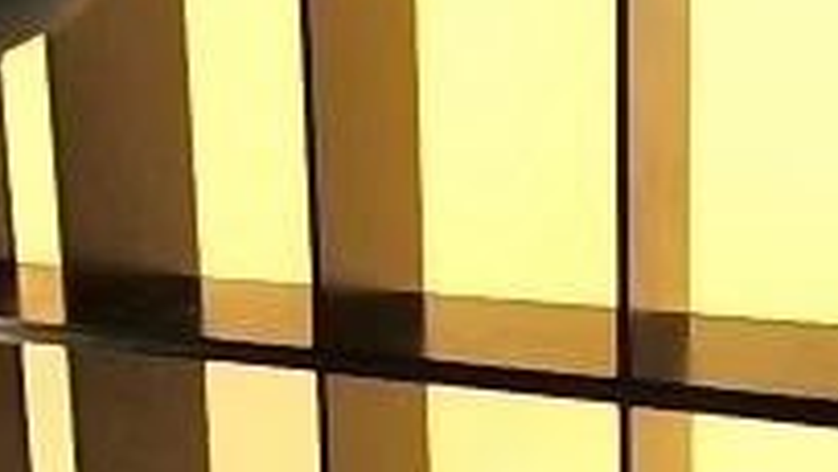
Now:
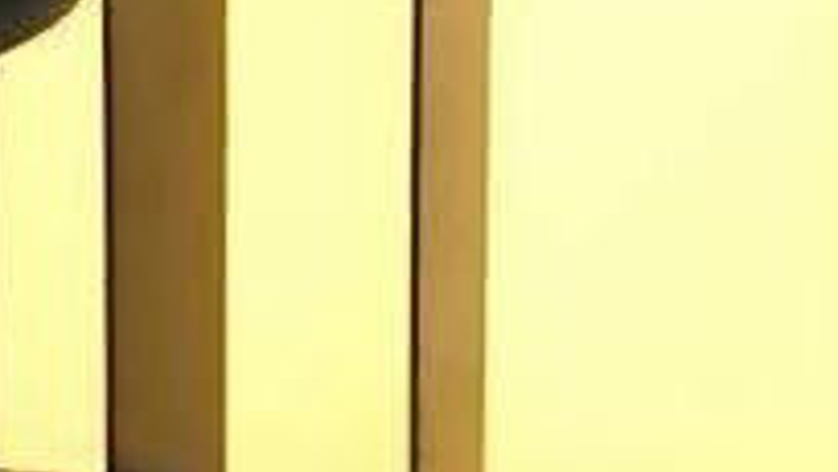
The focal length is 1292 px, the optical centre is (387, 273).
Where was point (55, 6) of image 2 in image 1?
on the gripper
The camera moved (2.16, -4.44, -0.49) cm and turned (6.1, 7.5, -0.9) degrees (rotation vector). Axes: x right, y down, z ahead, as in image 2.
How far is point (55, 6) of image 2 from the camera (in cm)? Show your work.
Same point in image 1: it moves with the camera, so can't triangulate
Depth ≈ 6.8 cm
